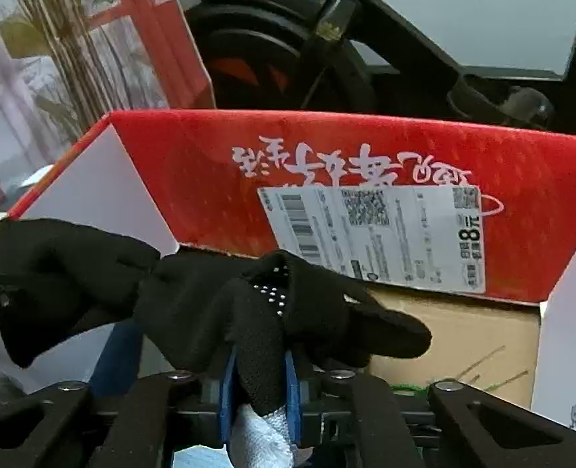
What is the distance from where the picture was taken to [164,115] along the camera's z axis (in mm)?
286

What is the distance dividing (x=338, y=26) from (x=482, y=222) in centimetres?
56.5

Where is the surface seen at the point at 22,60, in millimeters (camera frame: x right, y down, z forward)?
(-305, -202, 491)

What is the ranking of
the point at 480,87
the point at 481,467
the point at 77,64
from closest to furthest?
1. the point at 481,467
2. the point at 77,64
3. the point at 480,87

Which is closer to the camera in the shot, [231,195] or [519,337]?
[519,337]

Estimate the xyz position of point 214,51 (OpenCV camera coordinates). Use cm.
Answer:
(-12.9, -32.7, 84.0)

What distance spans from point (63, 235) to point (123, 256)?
0.087 ft

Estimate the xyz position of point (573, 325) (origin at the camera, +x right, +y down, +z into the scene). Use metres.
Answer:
(0.137, 0.043, 0.206)

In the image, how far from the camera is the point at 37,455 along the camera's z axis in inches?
2.35

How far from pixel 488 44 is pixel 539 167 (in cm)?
82.3

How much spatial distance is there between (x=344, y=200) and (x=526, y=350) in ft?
0.449

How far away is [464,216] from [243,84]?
27.42 inches

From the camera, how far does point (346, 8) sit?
2.308ft

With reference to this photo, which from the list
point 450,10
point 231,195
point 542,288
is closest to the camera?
point 542,288

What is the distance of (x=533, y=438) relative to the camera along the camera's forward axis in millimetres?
70

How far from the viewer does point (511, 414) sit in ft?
0.254

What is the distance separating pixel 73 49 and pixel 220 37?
0.326 m

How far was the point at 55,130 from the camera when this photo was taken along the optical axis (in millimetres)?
557

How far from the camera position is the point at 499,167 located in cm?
22.1

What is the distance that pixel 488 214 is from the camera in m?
0.240

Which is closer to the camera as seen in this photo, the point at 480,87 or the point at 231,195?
the point at 231,195

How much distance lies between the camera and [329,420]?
0.293 feet
